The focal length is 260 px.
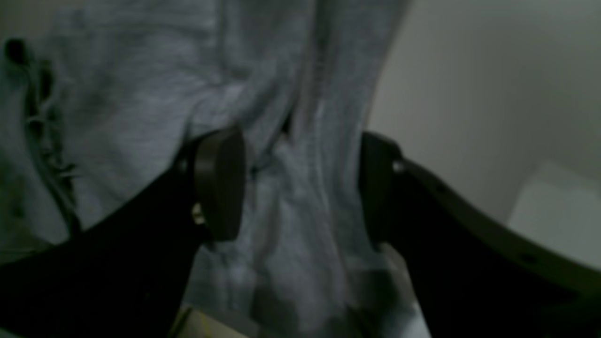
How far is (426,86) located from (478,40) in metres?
0.024

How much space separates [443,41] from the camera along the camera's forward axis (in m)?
0.103

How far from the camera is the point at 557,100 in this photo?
0.093 metres

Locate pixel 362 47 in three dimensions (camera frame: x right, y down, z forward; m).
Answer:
(0.027, -0.052, 0.111)

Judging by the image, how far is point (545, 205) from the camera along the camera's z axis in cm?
10.1

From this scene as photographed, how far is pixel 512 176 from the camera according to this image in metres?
0.104

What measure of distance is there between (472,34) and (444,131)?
0.038 meters

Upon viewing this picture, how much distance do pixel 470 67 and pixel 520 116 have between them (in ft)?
0.088

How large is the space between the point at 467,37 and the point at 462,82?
0.017 metres

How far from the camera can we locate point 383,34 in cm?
11.2

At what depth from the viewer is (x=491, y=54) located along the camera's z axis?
9.8 cm

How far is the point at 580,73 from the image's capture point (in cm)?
8.9

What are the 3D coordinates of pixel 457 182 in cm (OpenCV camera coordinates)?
(6.9, 0.6, 11.3)

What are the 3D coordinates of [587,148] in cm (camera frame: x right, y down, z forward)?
(10.5, -0.8, 9.2)

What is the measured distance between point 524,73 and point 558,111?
1.9cm

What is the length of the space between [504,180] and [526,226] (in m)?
0.021

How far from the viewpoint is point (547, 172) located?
9.9 centimetres

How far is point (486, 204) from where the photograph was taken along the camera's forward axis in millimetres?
110
